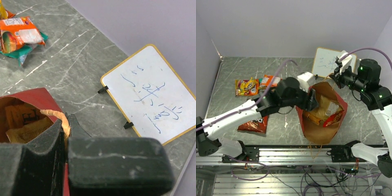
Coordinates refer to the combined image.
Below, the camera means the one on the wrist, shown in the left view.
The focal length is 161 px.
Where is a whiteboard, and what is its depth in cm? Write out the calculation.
Pixel: (153, 94)
Edges: (126, 59), (179, 134)
Span in pixels = √((179 - 126)² + (134 - 59)²) = 92 px
Real span ≈ 29.4 cm
Depth = focal length · real span / span in pixels = 161 · 29.4 / 92 = 51.4 cm
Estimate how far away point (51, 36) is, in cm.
61.7
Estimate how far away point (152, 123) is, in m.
0.519
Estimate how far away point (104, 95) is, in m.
0.579
